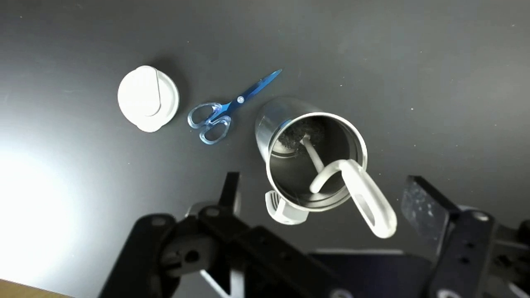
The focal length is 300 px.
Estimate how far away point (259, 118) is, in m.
0.459
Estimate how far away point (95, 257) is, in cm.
51.1
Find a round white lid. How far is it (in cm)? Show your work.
Pixel: (148, 92)
Edge pixels: (123, 78), (172, 117)
Size in pixels = sqrt((172 - 123)^2 + (117 - 78)^2) = 63 px
Actual size ≈ 8.8 cm
Distance = focal length * actual size / size in pixels = 300 * 8.8 / 63 = 41.9 cm
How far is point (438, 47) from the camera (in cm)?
46.7
